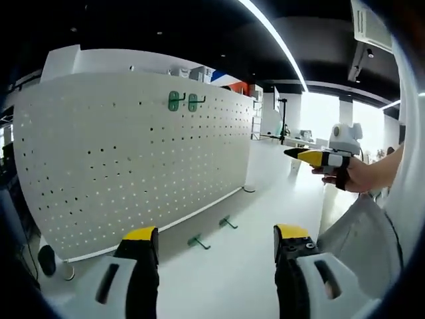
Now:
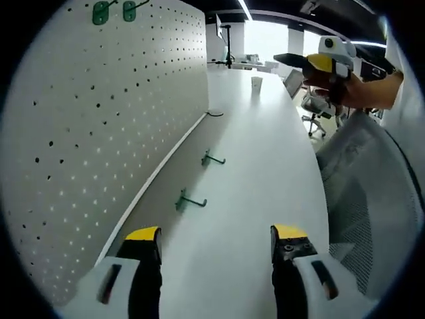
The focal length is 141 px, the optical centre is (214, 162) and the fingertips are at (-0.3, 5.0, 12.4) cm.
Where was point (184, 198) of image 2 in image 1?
[196, 239]
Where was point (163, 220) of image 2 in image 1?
[172, 249]
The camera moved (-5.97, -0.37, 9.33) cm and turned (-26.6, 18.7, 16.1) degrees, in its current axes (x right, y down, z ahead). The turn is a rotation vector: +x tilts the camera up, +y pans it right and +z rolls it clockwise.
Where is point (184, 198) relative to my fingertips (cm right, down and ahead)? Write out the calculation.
Same point in image 1: (196, 239)
Lens distortion: too large to triangulate
Depth: about 22.5 cm
Right of the camera: about -5.0 cm
Down from the camera: about 5.9 cm
From the fingertips = (right, down, depth) - fingertips = (-5.0, 5.9, 22.5) - (-0.3, 5.0, 12.4) = (-4.7, 0.9, 10.1) cm
Between the fingers? no
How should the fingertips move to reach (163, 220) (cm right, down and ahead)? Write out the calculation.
Same point in image 1: (172, 249)
Lens distortion: too large to triangulate
Depth: about 20.2 cm
Right of the camera: about -8.2 cm
Down from the camera: about 9.4 cm
From the fingertips = (right, down, depth) - fingertips = (-8.2, 9.4, 20.2) - (-0.3, 5.0, 12.4) = (-7.9, 4.4, 7.8) cm
Between the fingers? no
